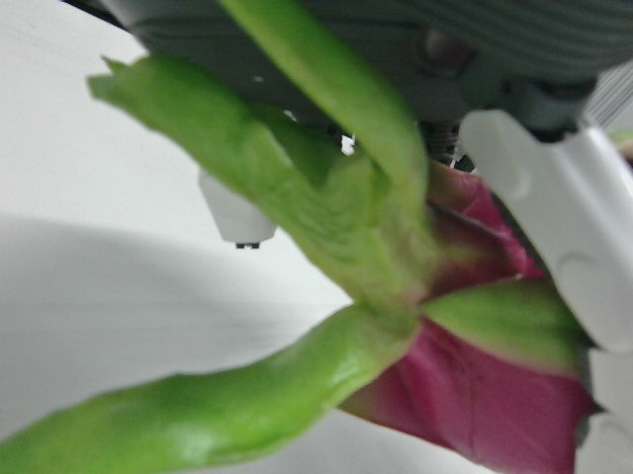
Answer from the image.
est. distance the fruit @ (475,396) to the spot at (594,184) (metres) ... 0.074
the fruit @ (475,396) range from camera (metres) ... 0.125
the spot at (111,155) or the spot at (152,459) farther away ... spot at (111,155)
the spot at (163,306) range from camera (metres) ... 0.221
